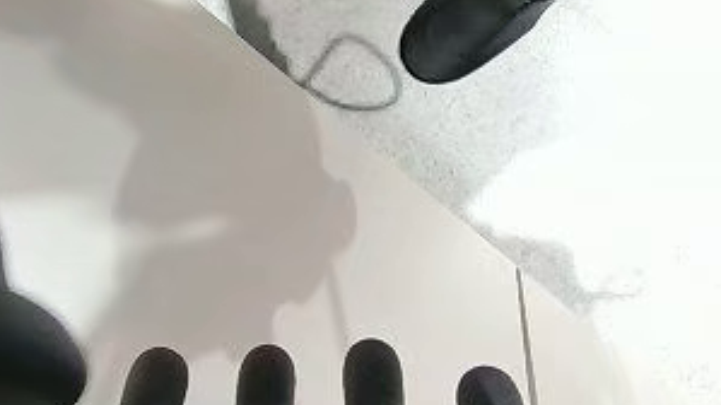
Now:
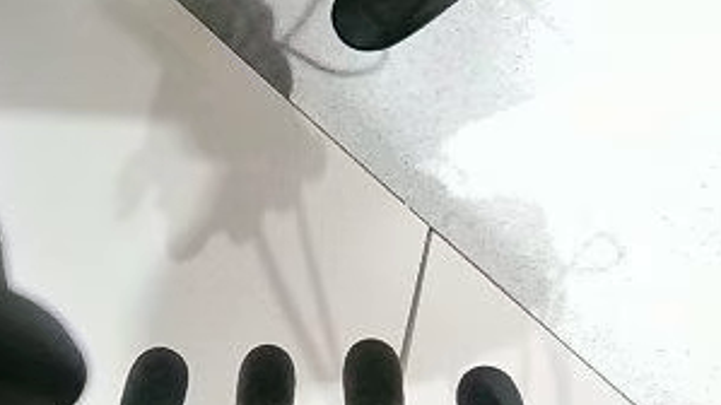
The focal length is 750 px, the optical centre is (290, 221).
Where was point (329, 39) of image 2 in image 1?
[394, 71]
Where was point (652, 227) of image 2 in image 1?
out of view
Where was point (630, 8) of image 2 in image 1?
[716, 29]
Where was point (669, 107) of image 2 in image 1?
out of view
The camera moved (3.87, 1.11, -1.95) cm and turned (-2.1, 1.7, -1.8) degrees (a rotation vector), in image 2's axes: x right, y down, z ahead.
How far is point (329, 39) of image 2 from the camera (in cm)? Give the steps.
Match in image 1: (394, 71)
Lens distortion: small
Without the rotation = (394, 71) rotated by (2.1, -1.7, 1.8) degrees = (377, 46)
Shift in x = 377 − 329 = 48 px
Pixels from centre = 377 − 290 = 87 px
Depth = (focal length × move right − pixels from centre × move ahead) / shift = (750 × 3.87 − 87 × (-1.95)) / 48 = (2902.5 − (-169.65)) / 48 = 3072.15 / 48 = 64.0 cm
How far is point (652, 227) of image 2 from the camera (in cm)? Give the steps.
Match in image 1: out of view, so can't triangulate
Depth by eye ≈ 62.7 cm
